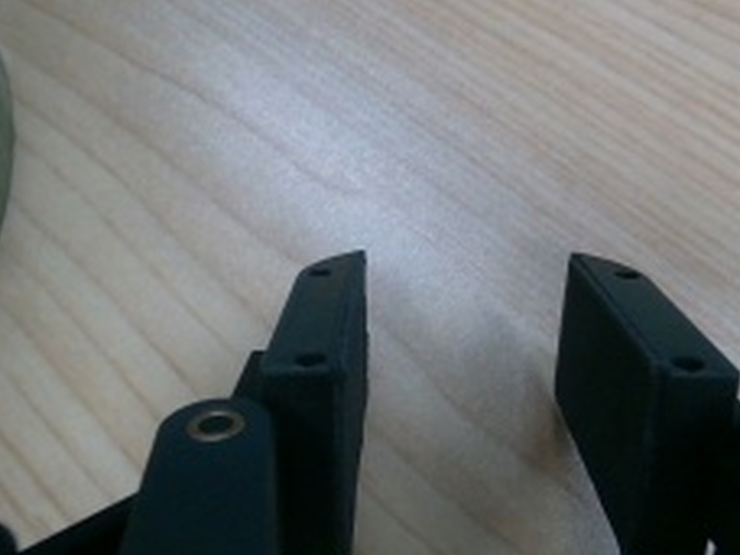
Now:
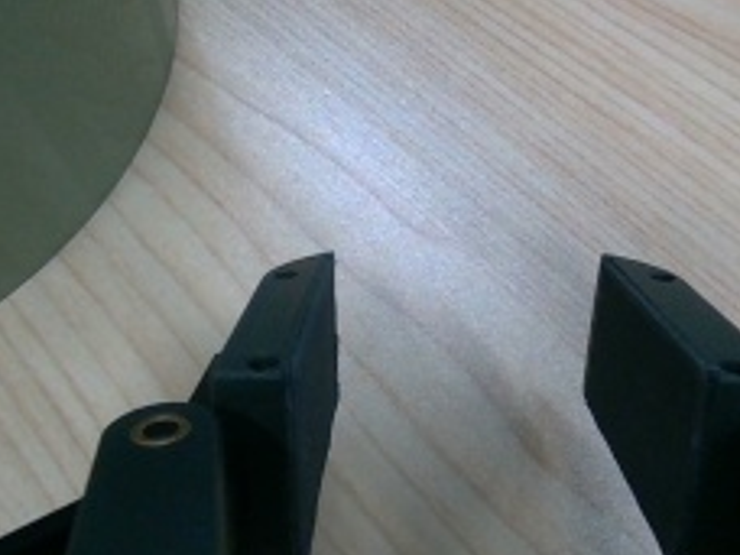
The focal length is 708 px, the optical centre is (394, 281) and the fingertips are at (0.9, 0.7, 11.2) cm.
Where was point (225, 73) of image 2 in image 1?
[116, 34]
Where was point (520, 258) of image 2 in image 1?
[438, 205]
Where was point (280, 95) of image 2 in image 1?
[175, 54]
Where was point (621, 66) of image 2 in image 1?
[537, 0]
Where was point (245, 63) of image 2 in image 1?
[137, 23]
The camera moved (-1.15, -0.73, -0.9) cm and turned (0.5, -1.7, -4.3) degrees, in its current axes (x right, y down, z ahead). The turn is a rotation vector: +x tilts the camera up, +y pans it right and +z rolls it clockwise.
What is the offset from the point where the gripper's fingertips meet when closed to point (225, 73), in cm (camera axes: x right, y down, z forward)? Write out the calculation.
Same point in image 1: (116, 34)
Lens distortion: small
Without the rotation = (116, 34) rotated by (-0.5, 1.7, 4.3) degrees = (159, 24)
Disparity in x = 159 − 225 = -66 px
Pixels from centre = 159 − 394 = -235 px
Depth = (focal length × move right − pixels from centre × move ahead) / disparity = (708 × (-1.15) − (-235) × (-0.9)) / (-66) = (-814.2 − 211.5) / (-66) = -1025.7 / (-66) = 15.5 cm
Right of the camera = (x − centre x) × depth / focal length = (225 − 394) × 15.5 / 708 = -3.7 cm
Down from the camera = (y − centre y) × depth / focal length = (73 − 281) × 15.5 / 708 = -4.6 cm
From the fingertips = (right, down, depth) − fingertips = (-3.7, -4.6, 15.5) − (0.9, 0.7, 11.2) = (-4.6, -5.3, 4.3) cm
Is that point where the fingertips would close? no
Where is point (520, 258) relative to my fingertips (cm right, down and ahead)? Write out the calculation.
Same point in image 1: (438, 205)
Lens distortion: small
Without the rotation = (438, 205) rotated by (-0.5, 1.7, 4.3) degrees = (464, 215)
Disparity in x = 464 − 520 = -56 px
Pixels from centre = 464 − 394 = 70 px
Depth = (focal length × move right − pixels from centre × move ahead) / disparity = (708 × (-1.15) − 70 × (-0.9)) / (-56) = (-814.2 − (-63)) / (-56) = -751.2 / (-56) = 13.4 cm
Right of the camera = (x − centre x) × depth / focal length = (520 − 394) × 13.4 / 708 = 2.4 cm
Down from the camera = (y − centre y) × depth / focal length = (258 − 281) × 13.4 / 708 = -0.4 cm
From the fingertips = (right, down, depth) − fingertips = (2.4, -0.4, 13.4) − (0.9, 0.7, 11.2) = (1.5, -1.1, 2.2) cm
Is that point where the fingertips would close? no
